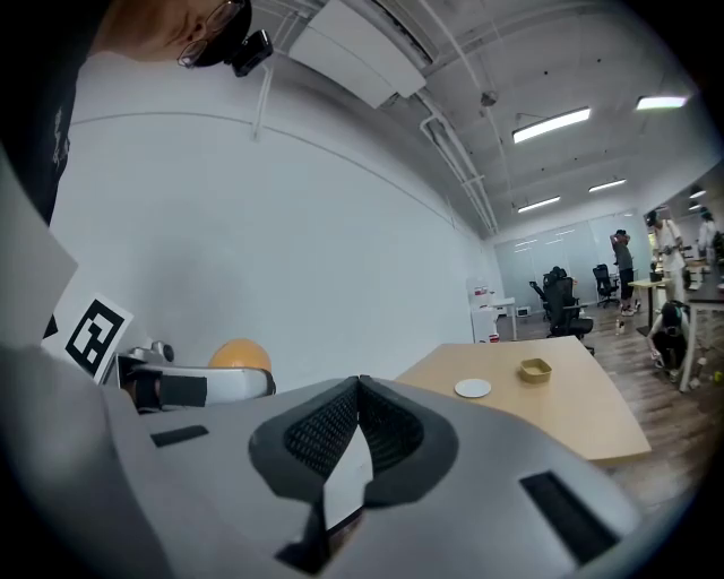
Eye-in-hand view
**Question:** What's the camera's distance to the small white plate? Tell me briefly.
**Answer:** The small white plate sits about 56.1 centimetres away.

**Question:** How far is the spot at (306,350) from me, looking through this camera? Tell me briefly.
**Answer:** Roughly 56.6 centimetres from the viewpoint.

